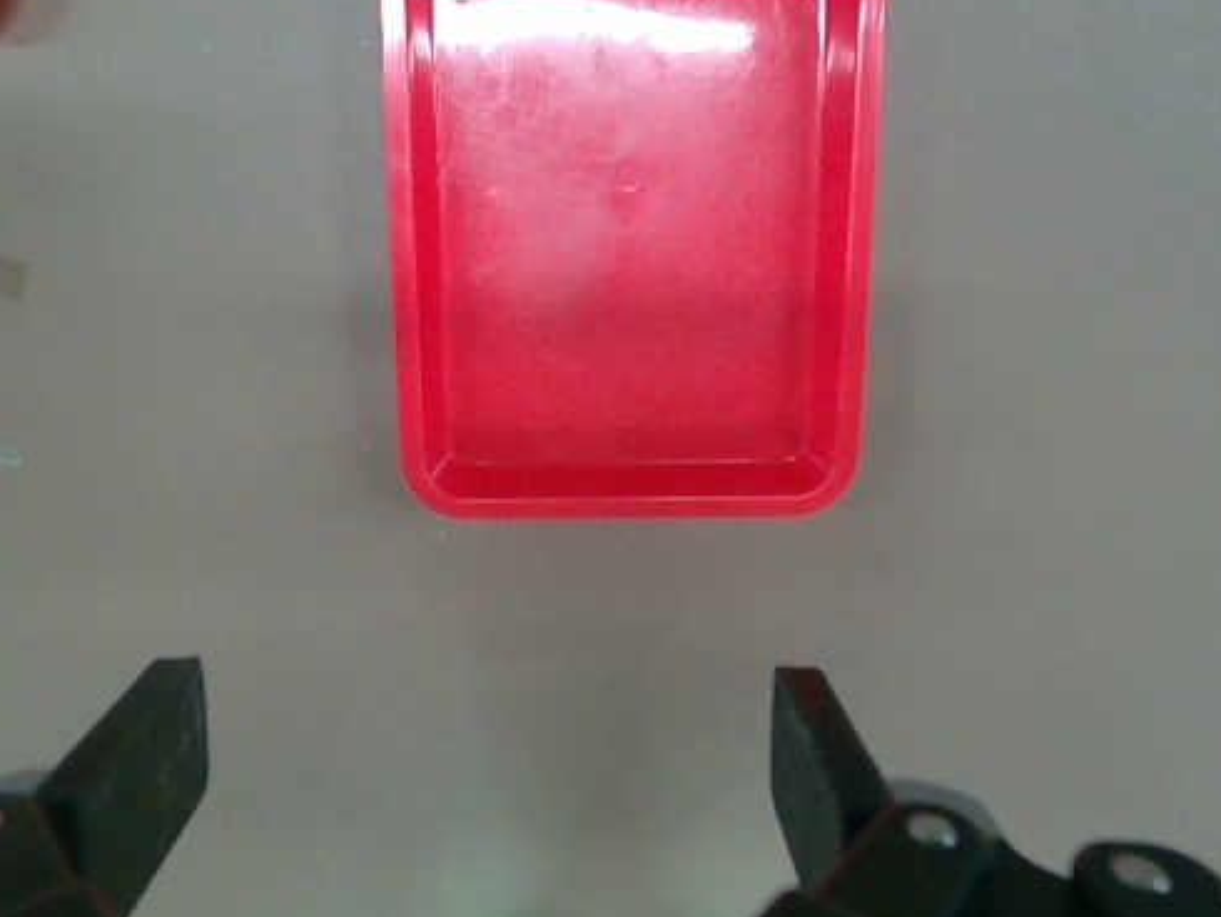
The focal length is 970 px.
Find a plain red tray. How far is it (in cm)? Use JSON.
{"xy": [629, 210], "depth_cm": 55.2}
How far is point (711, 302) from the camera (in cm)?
56.2
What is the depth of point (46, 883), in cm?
9.6
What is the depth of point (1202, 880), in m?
0.095
